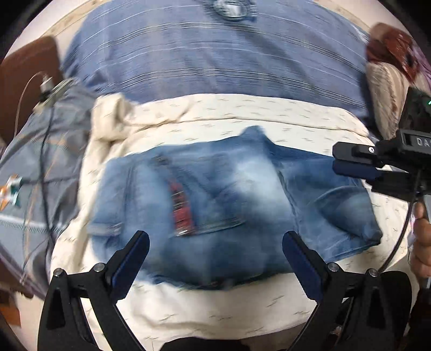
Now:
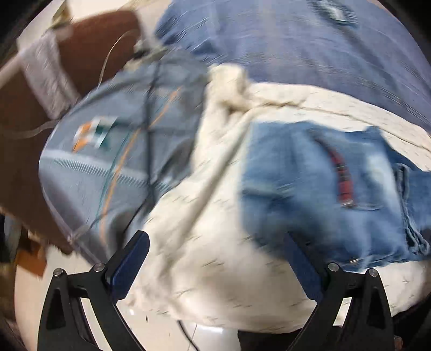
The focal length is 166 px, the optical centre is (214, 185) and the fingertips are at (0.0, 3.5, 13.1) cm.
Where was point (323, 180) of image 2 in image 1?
[155, 212]
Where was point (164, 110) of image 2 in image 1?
[54, 159]
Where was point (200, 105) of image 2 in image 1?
[85, 144]
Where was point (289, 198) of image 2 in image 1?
[120, 236]
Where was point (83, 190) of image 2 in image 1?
[12, 241]
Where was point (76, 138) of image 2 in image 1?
[0, 199]
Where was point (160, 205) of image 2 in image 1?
[56, 247]
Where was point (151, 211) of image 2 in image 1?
[52, 252]
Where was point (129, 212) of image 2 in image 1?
[41, 255]
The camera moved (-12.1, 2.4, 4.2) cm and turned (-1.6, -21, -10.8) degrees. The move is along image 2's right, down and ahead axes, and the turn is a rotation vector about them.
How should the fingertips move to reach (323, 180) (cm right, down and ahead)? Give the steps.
Match in image 1: (155, 212)
Lens distortion: too large to triangulate
Depth by eye ≈ 14.9 cm
Right of the camera ≈ 11.6 cm
Down from the camera ≈ -0.5 cm
Offset = (right, down, depth) − fingertips = (11.6, -0.5, 14.9) − (0.0, 3.5, 13.1) = (11.6, -4.0, 1.8) cm
If I closed now, would that point be between the fingertips? no
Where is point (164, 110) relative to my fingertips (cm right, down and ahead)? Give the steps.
Match in image 1: (54, 159)
Lens distortion: too large to triangulate
Depth by eye ≈ 26.1 cm
Right of the camera ≈ -8.8 cm
Down from the camera ≈ -13.2 cm
Offset = (right, down, depth) − fingertips = (-8.8, -13.2, 26.1) − (0.0, 3.5, 13.1) = (-8.8, -16.7, 13.0) cm
If I closed now, would that point be between the fingertips? no
